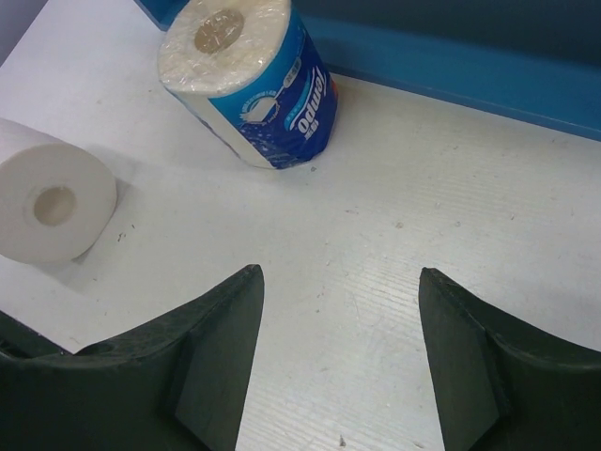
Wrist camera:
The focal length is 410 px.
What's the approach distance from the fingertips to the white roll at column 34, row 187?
~15.5 cm
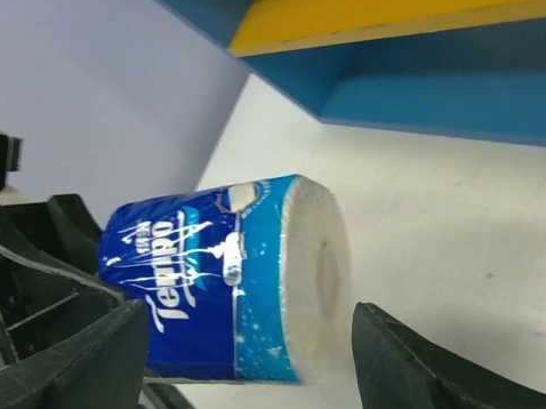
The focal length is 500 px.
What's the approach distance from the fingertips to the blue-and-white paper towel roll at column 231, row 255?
~5.7 cm
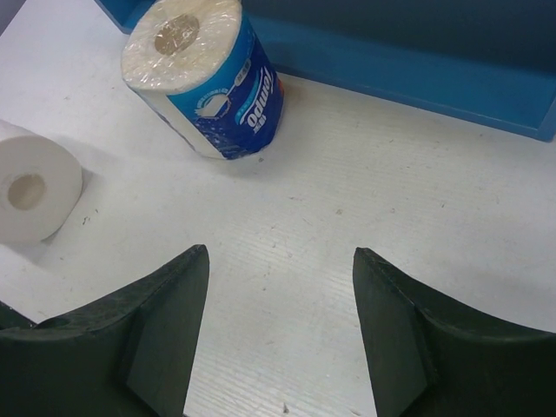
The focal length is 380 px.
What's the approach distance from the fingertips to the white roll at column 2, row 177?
~15.4 cm
